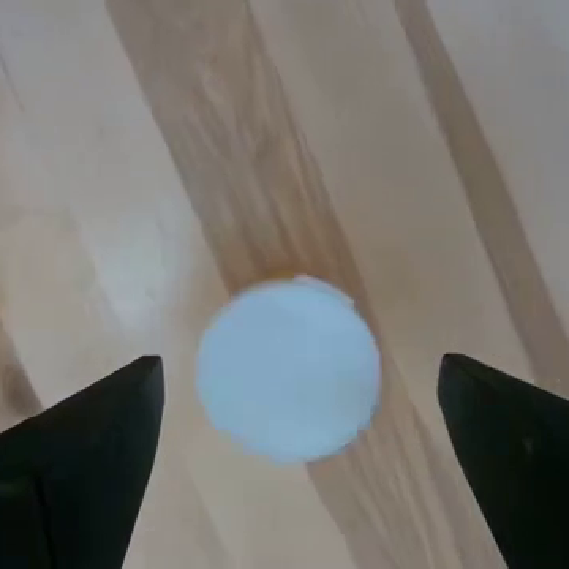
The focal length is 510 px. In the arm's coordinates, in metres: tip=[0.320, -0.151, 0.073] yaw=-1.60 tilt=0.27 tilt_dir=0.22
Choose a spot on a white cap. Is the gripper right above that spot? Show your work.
White cap: pixel (290, 353)
Where the gripper would land: (306, 364)
Offset right in the picture ≈ -0.004 m
Offset up in the picture ≈ 0.003 m
Picture right, in the arm's axes = (cos(yaw), sin(yaw)) = (cos(-1.60), sin(-1.60)) = (-0.029, -1.000)
Picture up, in the arm's axes = (-sin(yaw), cos(yaw)) = (1.000, -0.029)
Move = offset right × picture right + offset up × picture up = -0.004 × (-0.029, -1.000) + 0.003 × (1.000, -0.029) = (0.003, 0.004) m
Target = tip + move = (0.320, -0.151) + (0.003, 0.004) = (0.323, -0.147) m
Distance to move = √(0.003² + 0.004²) = 0.005 m
Lined up (within 0.02 m)? 0.005 < 0.02, so yes
